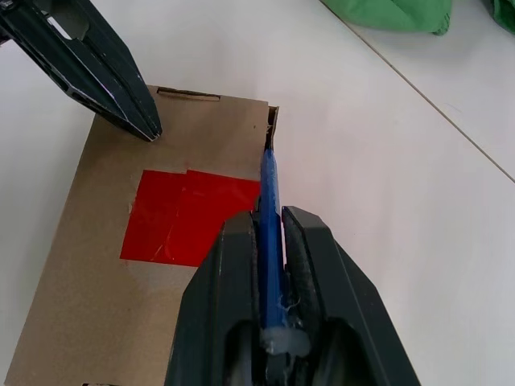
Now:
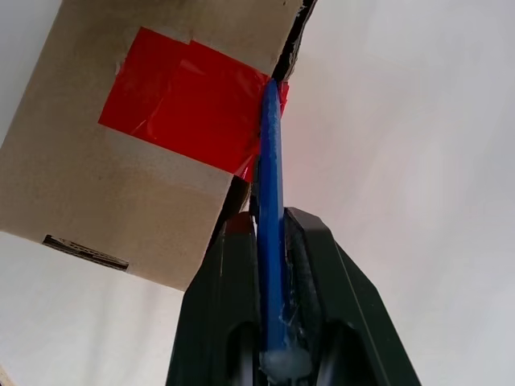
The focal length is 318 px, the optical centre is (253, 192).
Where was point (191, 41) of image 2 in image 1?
[188, 170]
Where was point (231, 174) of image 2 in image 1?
hidden
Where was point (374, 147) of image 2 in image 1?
[358, 237]
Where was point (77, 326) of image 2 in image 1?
out of view
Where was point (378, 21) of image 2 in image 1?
[336, 134]
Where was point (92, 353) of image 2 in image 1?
out of view
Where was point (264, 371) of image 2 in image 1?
on the gripper
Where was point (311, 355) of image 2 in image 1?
on the gripper
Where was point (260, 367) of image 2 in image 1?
on the gripper
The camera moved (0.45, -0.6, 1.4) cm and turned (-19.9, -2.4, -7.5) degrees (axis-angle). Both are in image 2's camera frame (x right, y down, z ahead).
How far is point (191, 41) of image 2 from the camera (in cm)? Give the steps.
Same point in image 1: (188, 170)
Lens distortion: small
Without the rotation = (188, 170) rotated by (19.9, 2.4, 7.5) degrees = (208, 44)
Disparity in x = 208 - 191 = 17 px
Pixels from centre = 208 - 253 = -45 px
Depth = (focal length · move right - pixels from centre · move ahead) / disparity = (318 · 0.45 - (-45) · 1.4) / 17 = (143.1 - (-63)) / 17 = 206.1 / 17 = 12.1 cm
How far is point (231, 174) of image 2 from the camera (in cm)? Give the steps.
Same point in image 1: hidden, so can't triangulate
Depth ≈ 12.0 cm
